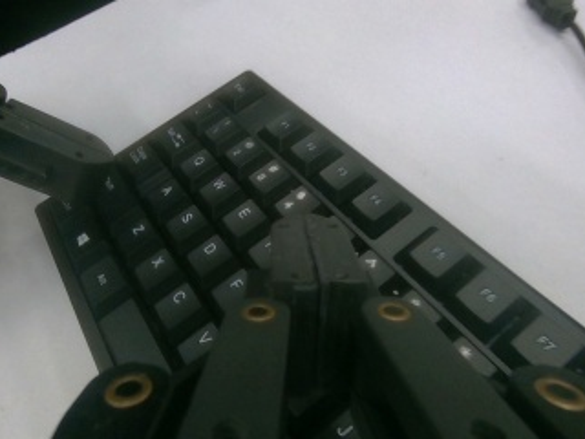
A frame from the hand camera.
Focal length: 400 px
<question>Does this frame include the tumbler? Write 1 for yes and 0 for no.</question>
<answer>0</answer>
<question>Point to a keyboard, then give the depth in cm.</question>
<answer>(265, 209), 15.7 cm</answer>
